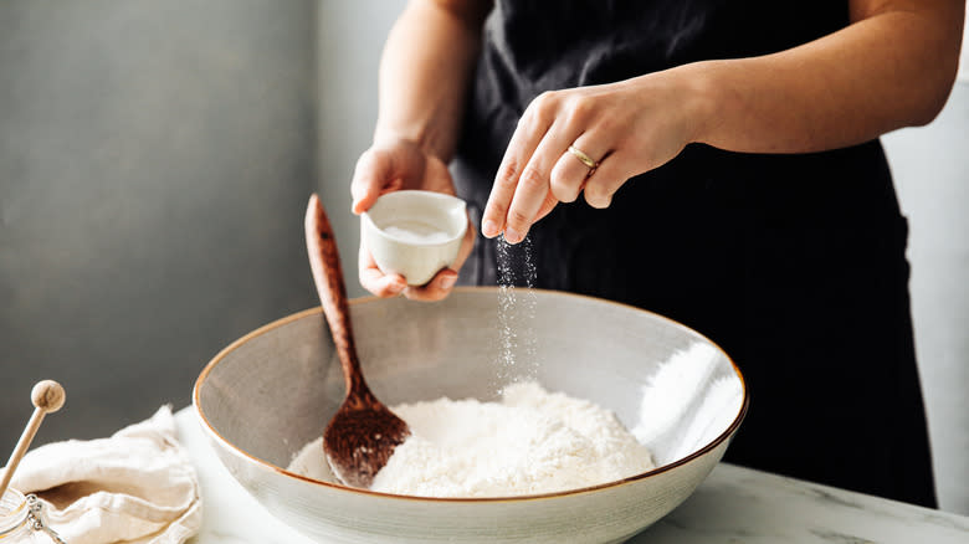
Input: To pick up the small white ceramic bowl seen at <414, 232>, how wide is it across? Answer in a sentence.
Output: I'd estimate 77 mm.
Input: Let me know the depth of the small white ceramic bowl seen at <414, 232>. Tell me briefly.
Output: About 844 mm from the camera.
Input: How much distance lies between the wooden dipper seen at <360, 406> and the small white ceramic bowl seen at <414, 232>, point to point? Tell me briefly.
Output: Roughly 155 mm.
